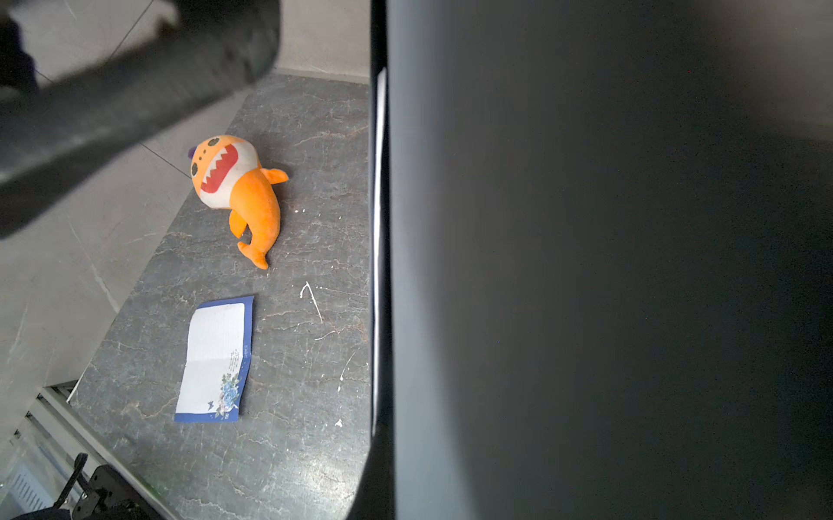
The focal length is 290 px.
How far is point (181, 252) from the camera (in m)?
0.537
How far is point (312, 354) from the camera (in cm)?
41.8
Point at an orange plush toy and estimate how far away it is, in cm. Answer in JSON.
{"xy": [232, 183], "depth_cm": 45.9}
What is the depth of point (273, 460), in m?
0.385
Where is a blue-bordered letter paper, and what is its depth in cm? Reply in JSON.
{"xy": [218, 356], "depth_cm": 45.1}
